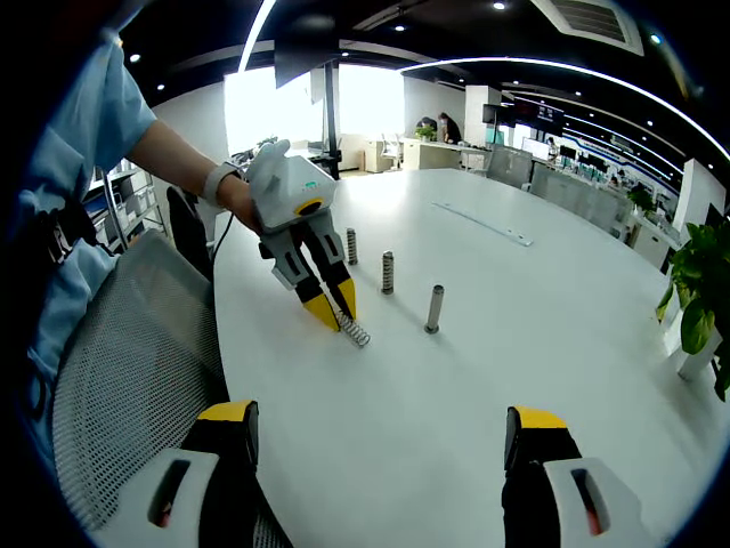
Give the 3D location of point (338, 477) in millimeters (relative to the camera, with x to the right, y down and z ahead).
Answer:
(-30, 146, 149)

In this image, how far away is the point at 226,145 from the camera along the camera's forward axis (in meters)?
3.041

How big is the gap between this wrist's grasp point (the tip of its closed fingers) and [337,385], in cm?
10.6

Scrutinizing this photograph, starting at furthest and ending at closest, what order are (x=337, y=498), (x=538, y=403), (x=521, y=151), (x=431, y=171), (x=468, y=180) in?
1. (x=521, y=151)
2. (x=431, y=171)
3. (x=468, y=180)
4. (x=538, y=403)
5. (x=337, y=498)

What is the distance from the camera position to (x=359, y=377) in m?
0.226

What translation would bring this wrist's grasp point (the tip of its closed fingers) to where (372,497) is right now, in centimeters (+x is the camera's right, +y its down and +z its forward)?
(-0.7, 9.4, 1.0)

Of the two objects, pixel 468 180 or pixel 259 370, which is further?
pixel 468 180

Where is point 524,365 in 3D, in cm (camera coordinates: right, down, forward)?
(16.5, 8.2, 22.5)

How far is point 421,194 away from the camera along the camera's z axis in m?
0.707

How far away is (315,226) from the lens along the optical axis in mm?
253

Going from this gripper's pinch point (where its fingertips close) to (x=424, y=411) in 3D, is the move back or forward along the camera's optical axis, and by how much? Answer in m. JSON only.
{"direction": "forward", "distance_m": 0.070}

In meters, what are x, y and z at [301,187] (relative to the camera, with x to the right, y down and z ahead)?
(-0.062, -0.087, 0.183)

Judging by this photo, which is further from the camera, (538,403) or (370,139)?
(370,139)

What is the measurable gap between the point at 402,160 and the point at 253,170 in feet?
15.062

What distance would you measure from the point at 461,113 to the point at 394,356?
21.014 ft

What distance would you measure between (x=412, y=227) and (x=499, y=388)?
1.236 feet

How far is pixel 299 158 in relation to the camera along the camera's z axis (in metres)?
0.188

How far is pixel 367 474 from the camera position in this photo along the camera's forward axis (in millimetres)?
152

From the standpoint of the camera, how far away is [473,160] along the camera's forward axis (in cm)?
346.1

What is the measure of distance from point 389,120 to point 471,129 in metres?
1.856

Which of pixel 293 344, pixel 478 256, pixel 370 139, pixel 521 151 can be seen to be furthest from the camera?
pixel 370 139

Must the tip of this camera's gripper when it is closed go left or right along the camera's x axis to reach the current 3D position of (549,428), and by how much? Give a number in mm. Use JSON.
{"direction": "right", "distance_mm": 66}

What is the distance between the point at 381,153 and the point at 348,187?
4.156 meters

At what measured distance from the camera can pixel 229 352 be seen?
0.244 m

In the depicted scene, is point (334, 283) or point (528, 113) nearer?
point (334, 283)

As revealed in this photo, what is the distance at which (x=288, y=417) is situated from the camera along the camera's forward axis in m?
0.190

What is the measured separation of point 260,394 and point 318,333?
0.319 ft
